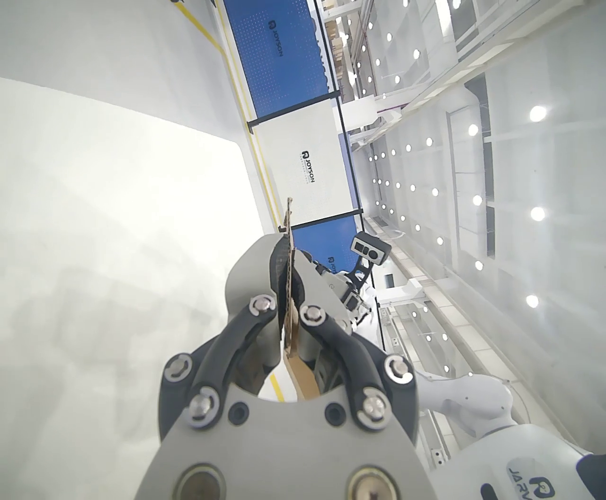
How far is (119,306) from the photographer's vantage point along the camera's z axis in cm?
22.8

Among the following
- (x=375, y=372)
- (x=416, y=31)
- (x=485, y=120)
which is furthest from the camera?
(x=416, y=31)

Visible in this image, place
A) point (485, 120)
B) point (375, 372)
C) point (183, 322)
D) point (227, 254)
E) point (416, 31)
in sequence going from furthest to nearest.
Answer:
point (416, 31) > point (485, 120) > point (227, 254) > point (183, 322) > point (375, 372)

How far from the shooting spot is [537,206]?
3.358 metres

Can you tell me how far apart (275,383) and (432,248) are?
6.072 meters

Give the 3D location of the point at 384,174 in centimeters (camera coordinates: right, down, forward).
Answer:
(296.2, -248.0, 701.7)

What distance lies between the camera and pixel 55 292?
173mm

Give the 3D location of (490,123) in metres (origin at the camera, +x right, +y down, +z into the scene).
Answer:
(3.660, -2.372, 3.844)

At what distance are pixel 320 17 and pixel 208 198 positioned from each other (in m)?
3.272

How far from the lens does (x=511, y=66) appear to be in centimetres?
316.6

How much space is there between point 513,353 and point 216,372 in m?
6.363

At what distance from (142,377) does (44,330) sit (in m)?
0.112

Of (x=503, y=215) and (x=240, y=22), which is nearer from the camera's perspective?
(x=240, y=22)

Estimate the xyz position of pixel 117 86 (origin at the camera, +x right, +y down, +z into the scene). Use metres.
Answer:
(-0.812, -0.790, 0.998)

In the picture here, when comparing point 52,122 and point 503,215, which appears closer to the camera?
point 52,122

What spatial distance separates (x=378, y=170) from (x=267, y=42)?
215.23 inches

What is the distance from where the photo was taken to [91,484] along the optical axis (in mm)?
160

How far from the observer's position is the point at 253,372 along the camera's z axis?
0.085 m

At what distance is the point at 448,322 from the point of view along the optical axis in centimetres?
535.5

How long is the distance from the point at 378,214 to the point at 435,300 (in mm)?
3122

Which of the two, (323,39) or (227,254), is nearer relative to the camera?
(227,254)

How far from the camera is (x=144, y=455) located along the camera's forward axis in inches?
8.53

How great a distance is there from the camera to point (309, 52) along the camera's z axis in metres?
2.472
